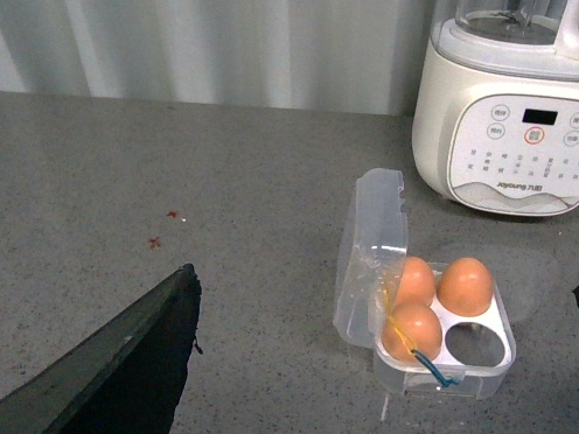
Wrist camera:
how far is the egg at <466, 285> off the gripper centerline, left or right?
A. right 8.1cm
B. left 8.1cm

A

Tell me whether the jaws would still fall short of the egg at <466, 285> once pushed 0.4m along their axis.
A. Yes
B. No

B

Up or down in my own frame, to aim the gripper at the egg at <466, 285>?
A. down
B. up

A

